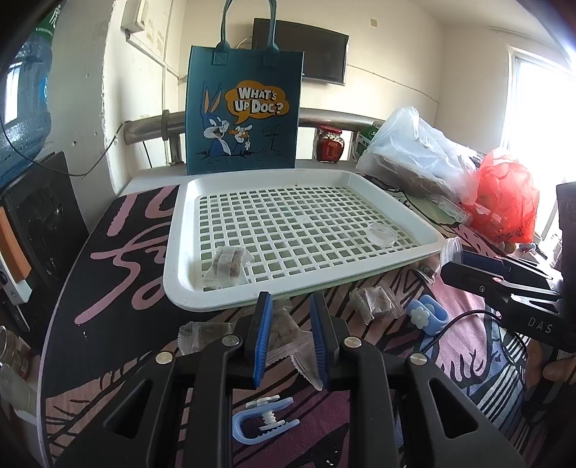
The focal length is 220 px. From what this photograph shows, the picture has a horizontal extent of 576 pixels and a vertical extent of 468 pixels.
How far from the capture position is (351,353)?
0.070m

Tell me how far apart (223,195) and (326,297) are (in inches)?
8.93

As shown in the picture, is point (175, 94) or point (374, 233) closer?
point (374, 233)

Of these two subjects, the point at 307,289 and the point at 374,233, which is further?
the point at 374,233

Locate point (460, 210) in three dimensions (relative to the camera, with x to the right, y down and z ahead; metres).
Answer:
(0.358, -0.065, 0.359)

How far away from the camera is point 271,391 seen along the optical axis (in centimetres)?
12.5

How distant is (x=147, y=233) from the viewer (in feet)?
0.815

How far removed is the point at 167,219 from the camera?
0.280 m

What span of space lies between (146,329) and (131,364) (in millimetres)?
34

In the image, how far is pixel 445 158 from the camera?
39.9 cm

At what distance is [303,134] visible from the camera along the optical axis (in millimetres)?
1430

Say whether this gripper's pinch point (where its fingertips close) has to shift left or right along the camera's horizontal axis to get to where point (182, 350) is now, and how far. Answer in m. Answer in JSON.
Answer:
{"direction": "left", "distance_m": 0.072}

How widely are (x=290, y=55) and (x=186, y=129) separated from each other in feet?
0.916

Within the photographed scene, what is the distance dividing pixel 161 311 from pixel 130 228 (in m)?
0.164

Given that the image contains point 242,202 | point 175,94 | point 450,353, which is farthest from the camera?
point 175,94

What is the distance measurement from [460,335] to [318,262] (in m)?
0.173

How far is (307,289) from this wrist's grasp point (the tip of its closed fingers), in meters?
0.034

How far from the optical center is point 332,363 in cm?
6.9

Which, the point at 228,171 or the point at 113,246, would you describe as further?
the point at 228,171

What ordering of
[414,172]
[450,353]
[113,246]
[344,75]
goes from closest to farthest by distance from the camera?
[450,353]
[113,246]
[414,172]
[344,75]

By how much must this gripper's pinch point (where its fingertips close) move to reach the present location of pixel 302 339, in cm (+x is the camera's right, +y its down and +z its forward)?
(0.9, 3.4, 1.4)

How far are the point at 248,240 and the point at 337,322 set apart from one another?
169 mm

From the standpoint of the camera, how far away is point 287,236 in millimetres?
254

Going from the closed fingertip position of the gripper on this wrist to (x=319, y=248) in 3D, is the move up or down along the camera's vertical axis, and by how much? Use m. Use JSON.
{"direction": "up", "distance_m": 0.027}

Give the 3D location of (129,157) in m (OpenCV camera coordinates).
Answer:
(-0.415, -0.220, 0.435)

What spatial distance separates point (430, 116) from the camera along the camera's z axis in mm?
1824

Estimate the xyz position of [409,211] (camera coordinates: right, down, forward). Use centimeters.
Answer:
(17.7, -4.4, 29.0)
